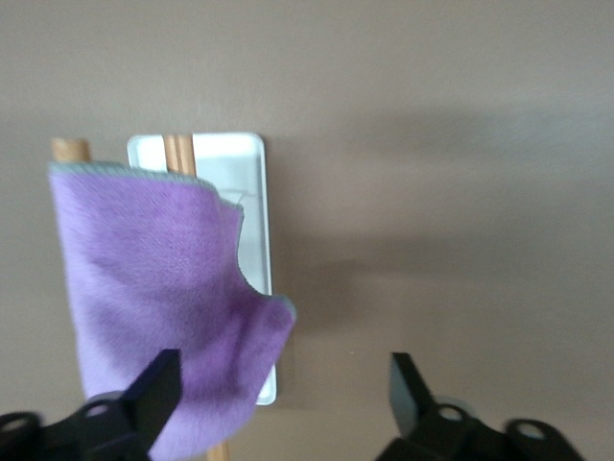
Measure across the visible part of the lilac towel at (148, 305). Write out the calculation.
Real size ≈ 9.6 cm
Edge pixels: (73, 318), (253, 289)
Apparent size = sqrt((253 - 73)^2 + (318 - 289)^2) = 182 px
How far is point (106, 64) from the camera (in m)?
0.276
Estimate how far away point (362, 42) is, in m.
0.263
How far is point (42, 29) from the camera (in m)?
0.272
